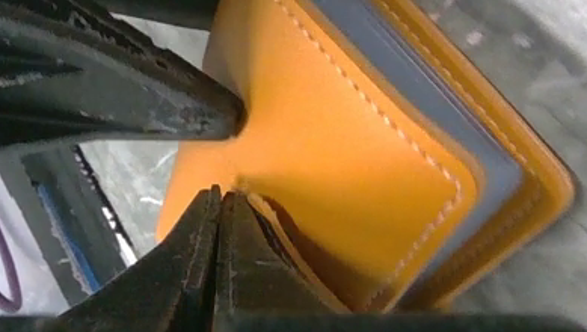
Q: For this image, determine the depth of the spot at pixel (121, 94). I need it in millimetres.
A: Roughly 124 mm.
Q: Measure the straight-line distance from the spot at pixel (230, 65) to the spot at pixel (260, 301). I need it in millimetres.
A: Roughly 66 mm.
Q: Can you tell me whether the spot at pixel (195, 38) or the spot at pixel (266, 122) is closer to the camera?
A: The spot at pixel (266, 122).
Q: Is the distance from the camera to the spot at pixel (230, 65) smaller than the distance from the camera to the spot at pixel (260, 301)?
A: No.
